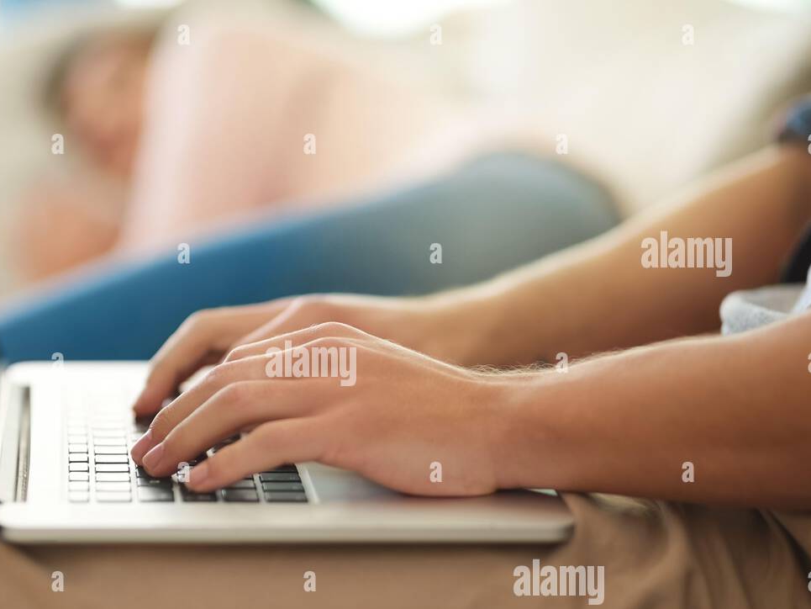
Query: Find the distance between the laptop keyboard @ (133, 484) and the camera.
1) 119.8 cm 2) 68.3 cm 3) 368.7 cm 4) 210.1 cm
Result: 2
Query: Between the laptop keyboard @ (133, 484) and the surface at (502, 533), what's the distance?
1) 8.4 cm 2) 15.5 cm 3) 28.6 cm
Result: 2
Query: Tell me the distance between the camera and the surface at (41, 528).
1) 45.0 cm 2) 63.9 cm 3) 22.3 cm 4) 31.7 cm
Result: 2
